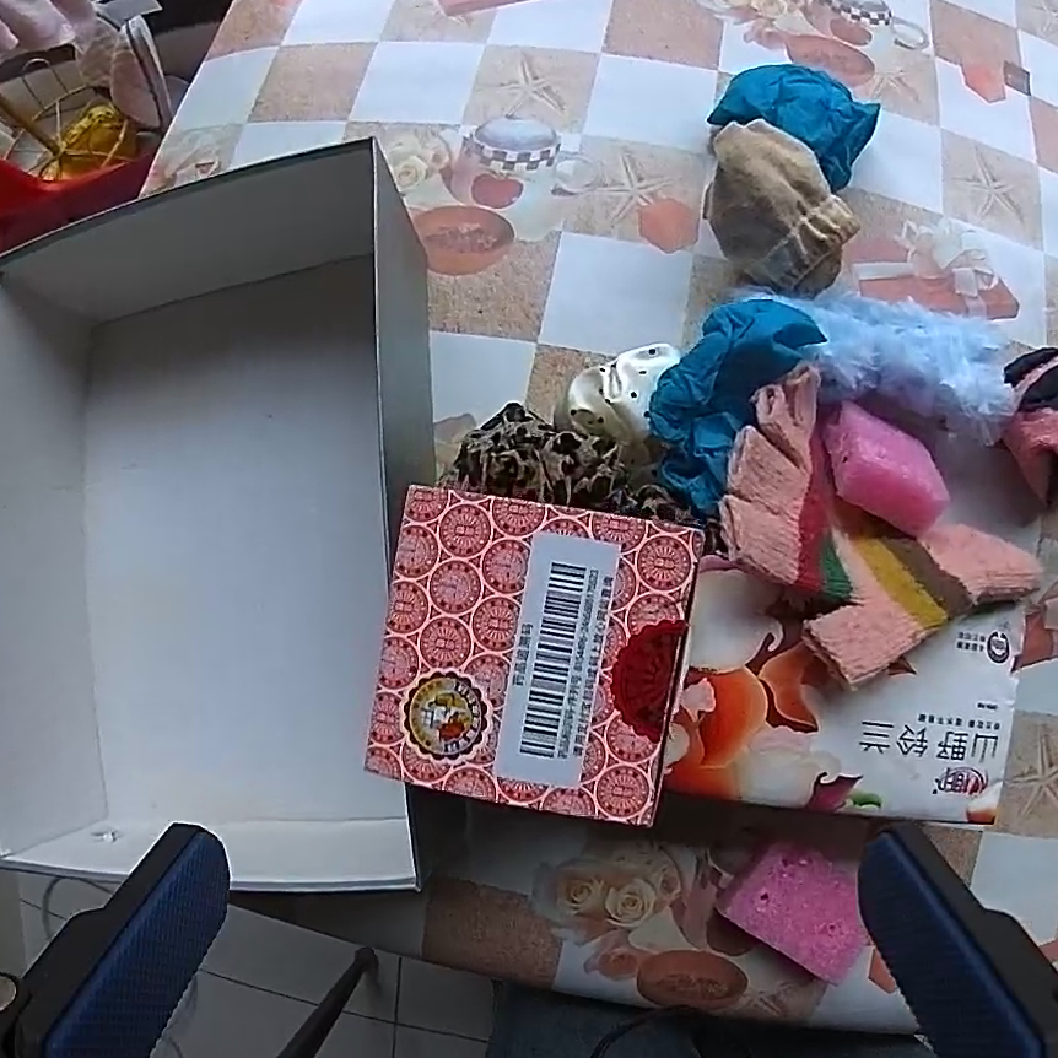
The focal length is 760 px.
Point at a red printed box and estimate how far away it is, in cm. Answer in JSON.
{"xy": [530, 668], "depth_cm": 18.6}
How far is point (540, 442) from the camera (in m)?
0.263
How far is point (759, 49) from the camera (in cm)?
32.3
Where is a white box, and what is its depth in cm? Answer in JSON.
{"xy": [195, 441], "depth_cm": 34.5}
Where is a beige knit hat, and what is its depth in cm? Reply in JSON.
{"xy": [776, 219], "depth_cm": 27.2}
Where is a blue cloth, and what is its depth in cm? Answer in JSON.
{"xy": [803, 103], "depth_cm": 27.6}
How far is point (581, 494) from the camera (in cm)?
26.6
